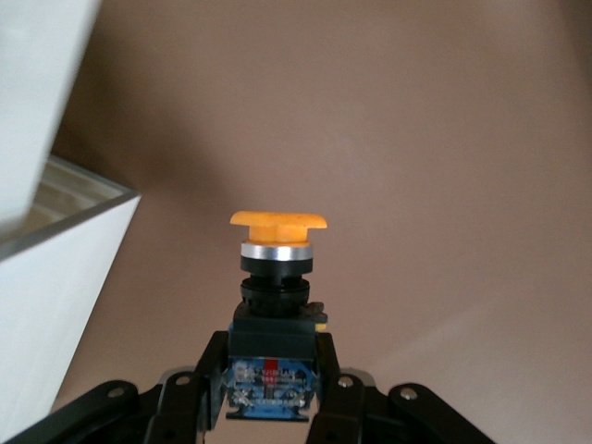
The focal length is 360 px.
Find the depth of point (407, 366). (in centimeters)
55 cm

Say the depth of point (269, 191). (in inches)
18 in

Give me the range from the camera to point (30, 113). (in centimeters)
24 cm

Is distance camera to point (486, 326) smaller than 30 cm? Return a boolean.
False

